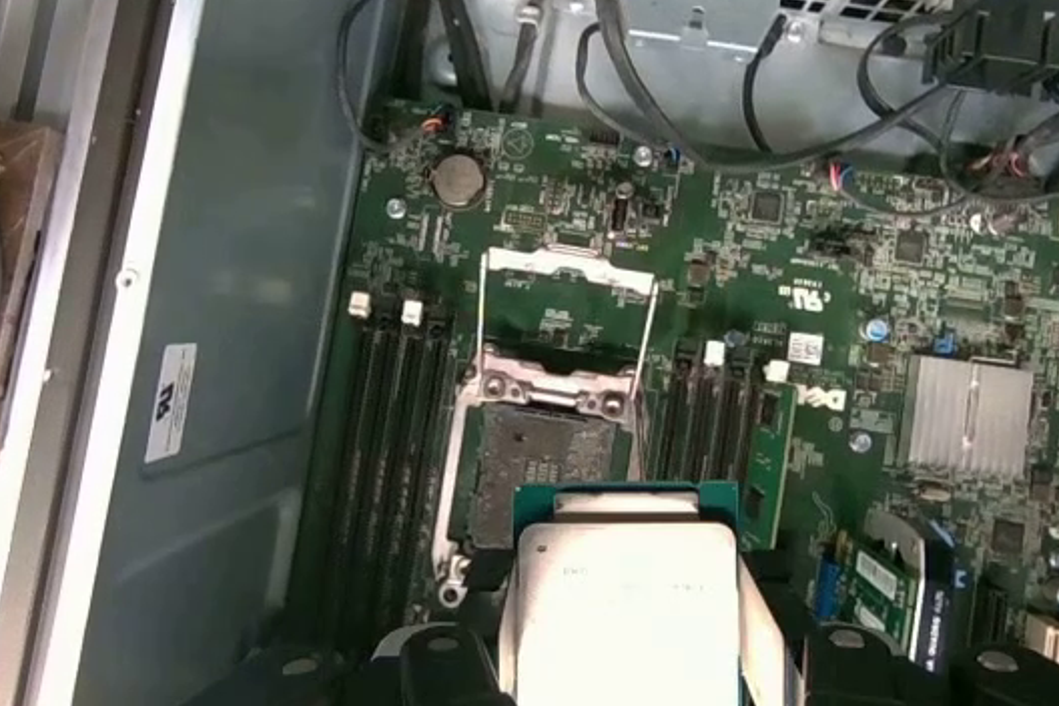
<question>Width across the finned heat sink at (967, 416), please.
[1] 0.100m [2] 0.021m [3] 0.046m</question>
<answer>3</answer>
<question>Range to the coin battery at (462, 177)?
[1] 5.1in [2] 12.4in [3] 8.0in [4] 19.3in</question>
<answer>2</answer>
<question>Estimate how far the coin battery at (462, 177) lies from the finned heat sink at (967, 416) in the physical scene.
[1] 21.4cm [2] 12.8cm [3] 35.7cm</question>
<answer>1</answer>
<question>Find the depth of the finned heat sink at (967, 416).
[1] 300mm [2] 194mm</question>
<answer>1</answer>
